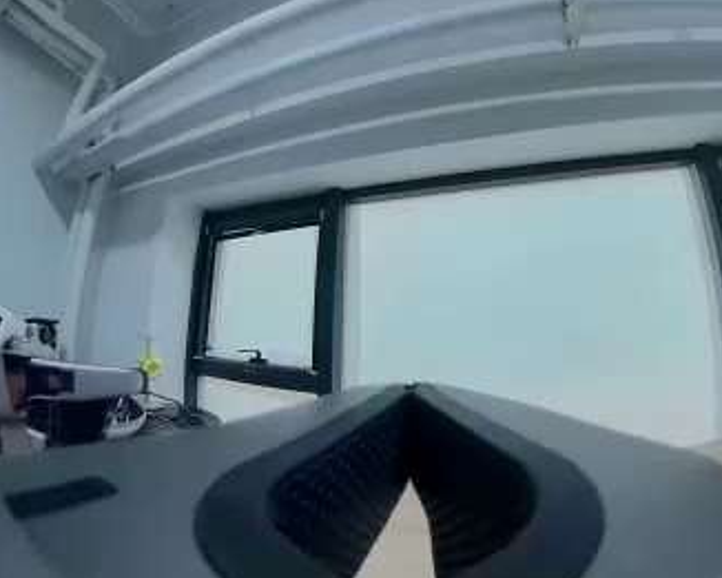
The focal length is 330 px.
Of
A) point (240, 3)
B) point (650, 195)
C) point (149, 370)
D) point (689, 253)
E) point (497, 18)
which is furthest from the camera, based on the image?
point (240, 3)

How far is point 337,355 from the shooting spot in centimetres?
154.2

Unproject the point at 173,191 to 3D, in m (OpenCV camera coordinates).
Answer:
(-1.095, -0.521, 1.790)

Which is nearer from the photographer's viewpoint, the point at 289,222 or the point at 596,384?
the point at 596,384

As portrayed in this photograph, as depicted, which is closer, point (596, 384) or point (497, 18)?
point (497, 18)

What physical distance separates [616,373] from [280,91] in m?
1.713

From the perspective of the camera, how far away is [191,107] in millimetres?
1283

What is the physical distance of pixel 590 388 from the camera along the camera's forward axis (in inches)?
44.10

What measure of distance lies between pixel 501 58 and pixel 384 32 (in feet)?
1.416

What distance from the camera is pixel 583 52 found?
808 mm

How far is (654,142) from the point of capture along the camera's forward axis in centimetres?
92.3

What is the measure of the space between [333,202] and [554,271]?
3.523 feet

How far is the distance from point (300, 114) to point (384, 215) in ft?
2.049

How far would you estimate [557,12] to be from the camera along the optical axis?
65.6 cm

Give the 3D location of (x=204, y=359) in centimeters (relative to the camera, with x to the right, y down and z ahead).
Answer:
(-89.1, 41.9, 189.5)

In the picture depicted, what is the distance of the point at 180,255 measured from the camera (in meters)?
1.879

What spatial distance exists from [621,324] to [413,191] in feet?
3.503

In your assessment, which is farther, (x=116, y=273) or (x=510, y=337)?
(x=116, y=273)

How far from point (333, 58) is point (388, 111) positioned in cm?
33.9

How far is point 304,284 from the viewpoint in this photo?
1717 millimetres

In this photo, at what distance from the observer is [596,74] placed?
868mm

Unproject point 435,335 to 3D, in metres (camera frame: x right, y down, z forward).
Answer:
(0.314, 0.206, 1.426)

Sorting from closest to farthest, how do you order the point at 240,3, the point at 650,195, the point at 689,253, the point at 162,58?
the point at 689,253
the point at 650,195
the point at 240,3
the point at 162,58
